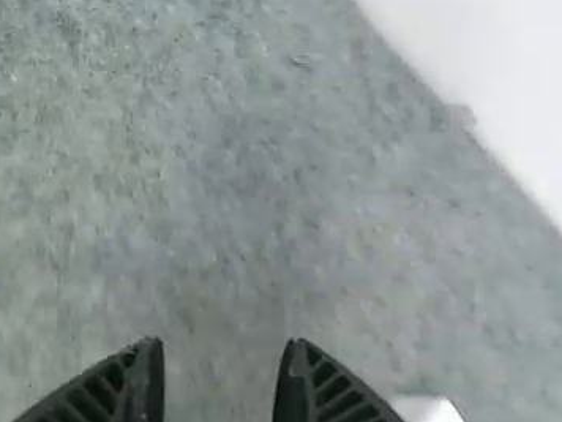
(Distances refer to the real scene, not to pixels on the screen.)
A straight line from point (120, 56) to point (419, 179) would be 14 cm long.
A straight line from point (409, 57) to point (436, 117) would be 3 cm long.
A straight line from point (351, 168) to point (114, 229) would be 11 cm long.
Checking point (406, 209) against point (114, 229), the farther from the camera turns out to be point (406, 209).
